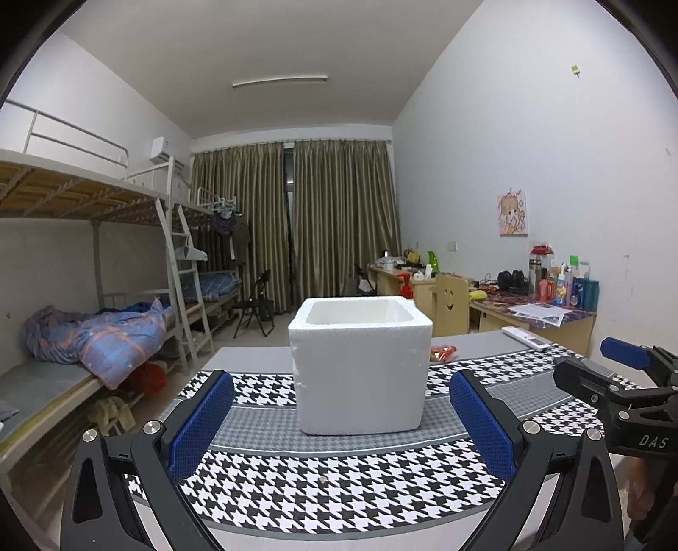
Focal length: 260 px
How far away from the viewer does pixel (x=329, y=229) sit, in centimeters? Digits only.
389.6
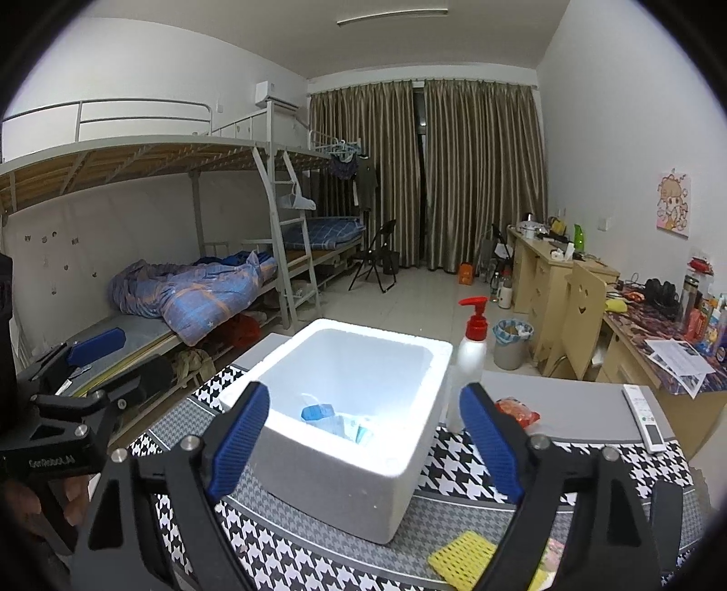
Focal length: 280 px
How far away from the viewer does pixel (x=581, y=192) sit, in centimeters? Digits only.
179.1
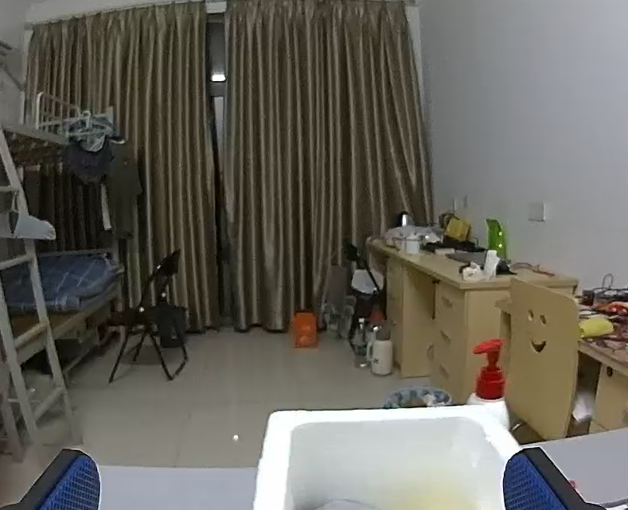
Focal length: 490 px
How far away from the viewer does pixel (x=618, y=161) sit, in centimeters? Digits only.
162.5
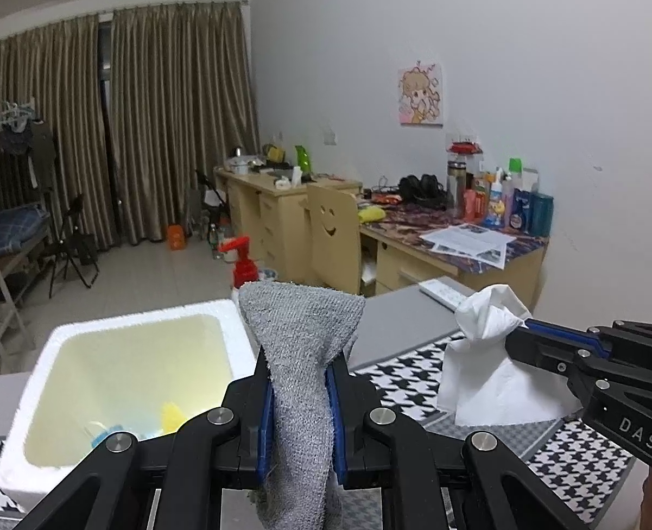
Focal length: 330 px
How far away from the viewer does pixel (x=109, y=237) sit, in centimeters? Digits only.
314.9
